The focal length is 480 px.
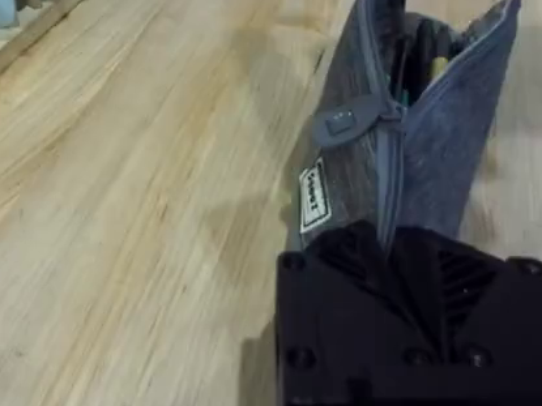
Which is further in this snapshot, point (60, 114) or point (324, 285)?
point (60, 114)

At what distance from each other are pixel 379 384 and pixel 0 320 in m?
0.21

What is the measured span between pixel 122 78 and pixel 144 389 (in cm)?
21.3

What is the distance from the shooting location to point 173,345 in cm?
23.4

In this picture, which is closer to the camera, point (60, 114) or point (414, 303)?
point (414, 303)

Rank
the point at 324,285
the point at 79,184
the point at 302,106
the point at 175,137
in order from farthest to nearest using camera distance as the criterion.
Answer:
the point at 302,106, the point at 175,137, the point at 79,184, the point at 324,285

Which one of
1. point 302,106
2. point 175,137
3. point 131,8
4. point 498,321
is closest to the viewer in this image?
point 498,321

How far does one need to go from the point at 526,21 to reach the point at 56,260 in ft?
1.39

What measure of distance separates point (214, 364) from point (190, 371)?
0.040ft

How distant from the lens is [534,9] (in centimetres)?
43.1

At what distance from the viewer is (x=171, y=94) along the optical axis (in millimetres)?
330

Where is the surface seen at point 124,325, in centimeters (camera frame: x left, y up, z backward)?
(7.3, -6.1, -23.8)

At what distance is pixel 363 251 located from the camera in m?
0.16

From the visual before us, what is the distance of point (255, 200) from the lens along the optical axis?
28.7 centimetres

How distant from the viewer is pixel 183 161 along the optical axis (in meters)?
0.30

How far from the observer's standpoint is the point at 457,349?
0.11m

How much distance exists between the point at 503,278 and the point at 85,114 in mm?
271

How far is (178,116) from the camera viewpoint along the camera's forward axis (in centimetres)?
32.0

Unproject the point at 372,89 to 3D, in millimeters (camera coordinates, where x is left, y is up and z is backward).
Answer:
(-45, 50, -210)

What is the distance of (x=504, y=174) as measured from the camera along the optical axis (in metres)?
0.32

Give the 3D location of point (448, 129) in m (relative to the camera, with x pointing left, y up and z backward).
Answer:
(-0.079, 0.033, -0.213)

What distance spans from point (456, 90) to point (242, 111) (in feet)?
0.51

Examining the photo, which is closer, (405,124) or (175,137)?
(405,124)
